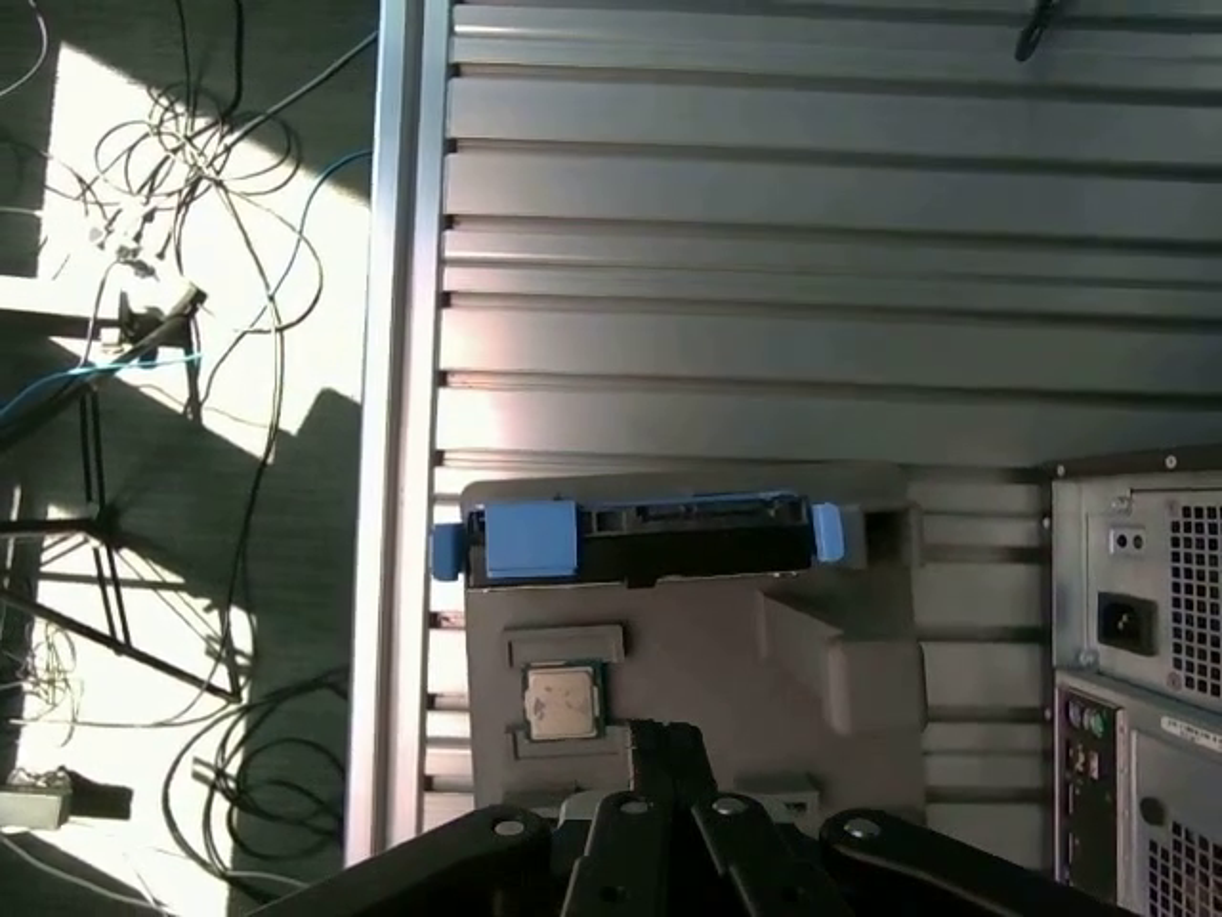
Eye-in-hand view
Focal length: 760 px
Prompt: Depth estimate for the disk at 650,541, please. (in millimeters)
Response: Roughly 219 millimeters

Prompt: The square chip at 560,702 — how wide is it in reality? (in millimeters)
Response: Roughly 35 millimeters

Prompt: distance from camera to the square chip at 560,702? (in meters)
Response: Roughly 0.350 meters

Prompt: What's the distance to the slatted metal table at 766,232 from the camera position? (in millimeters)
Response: Roughly 384 millimeters

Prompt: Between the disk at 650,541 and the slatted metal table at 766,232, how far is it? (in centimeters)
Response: Roughly 22.8 centimeters

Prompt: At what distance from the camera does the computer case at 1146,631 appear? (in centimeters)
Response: Roughly 32.2 centimeters

